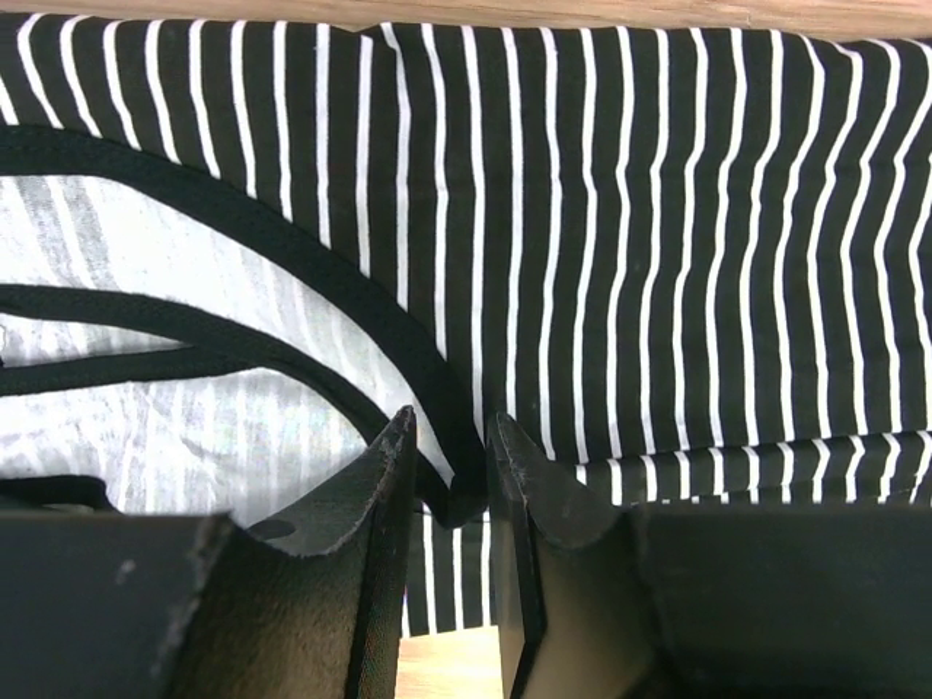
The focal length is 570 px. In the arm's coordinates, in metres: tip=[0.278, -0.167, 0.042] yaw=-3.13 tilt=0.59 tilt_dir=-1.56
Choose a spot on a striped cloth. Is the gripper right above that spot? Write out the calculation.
Striped cloth: at (656, 239)
Where the gripper would land: (455, 392)
Offset right in the image ≈ 0.057 m
Offset up in the image ≈ 0.044 m
Image right, in the arm's axes = (cos(yaw), sin(yaw)) = (cos(-3.13), sin(-3.13)) = (-1.000, -0.012)
Image up, in the arm's axes = (-sin(yaw), cos(yaw)) = (0.012, -1.000)
Move = offset right × image right + offset up × image up = 0.057 × (-1.000, -0.012) + 0.044 × (0.012, -1.000) = (-0.056, -0.045) m
New position = tip + move = (0.278, -0.167) + (-0.056, -0.045) = (0.222, -0.212) m
Length of the move = √((-0.056)² + (-0.045)²) = 0.072 m
Lined up (within 0.02 m)? 0.072 ≥ 0.02, so no
